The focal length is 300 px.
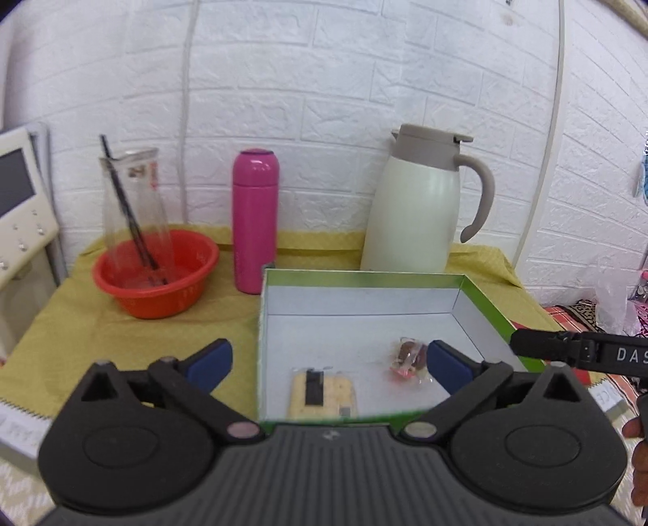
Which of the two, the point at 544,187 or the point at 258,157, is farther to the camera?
the point at 544,187

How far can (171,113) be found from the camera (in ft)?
1.164

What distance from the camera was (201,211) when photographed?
1.440 ft

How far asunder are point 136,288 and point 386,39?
48.7 centimetres

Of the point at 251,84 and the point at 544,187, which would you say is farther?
the point at 544,187

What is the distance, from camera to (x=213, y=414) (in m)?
0.063

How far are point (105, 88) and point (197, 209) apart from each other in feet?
0.883

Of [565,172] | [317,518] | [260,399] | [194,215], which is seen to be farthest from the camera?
[565,172]

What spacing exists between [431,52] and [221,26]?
31.7cm

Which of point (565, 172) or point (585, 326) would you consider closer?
point (565, 172)

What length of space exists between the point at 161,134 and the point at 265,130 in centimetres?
16.1

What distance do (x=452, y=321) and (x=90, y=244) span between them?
62.9cm

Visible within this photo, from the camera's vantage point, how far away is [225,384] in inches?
10.61

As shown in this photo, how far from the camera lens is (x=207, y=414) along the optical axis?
2.47 inches

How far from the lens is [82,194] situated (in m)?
0.375

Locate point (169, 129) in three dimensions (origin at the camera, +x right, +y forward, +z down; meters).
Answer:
(-0.245, 0.366, -0.207)

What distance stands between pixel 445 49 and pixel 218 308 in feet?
1.695

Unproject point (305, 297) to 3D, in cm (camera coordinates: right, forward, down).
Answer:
(-3.5, 37.2, 3.5)

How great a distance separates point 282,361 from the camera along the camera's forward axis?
31.6 centimetres

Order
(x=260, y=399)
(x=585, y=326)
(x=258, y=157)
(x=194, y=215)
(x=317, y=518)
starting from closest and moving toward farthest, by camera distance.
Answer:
(x=317, y=518) → (x=260, y=399) → (x=258, y=157) → (x=194, y=215) → (x=585, y=326)

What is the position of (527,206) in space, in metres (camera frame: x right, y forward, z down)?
(0.401, 0.523, -0.128)

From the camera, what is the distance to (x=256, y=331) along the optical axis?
343mm

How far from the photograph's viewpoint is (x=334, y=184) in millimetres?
454
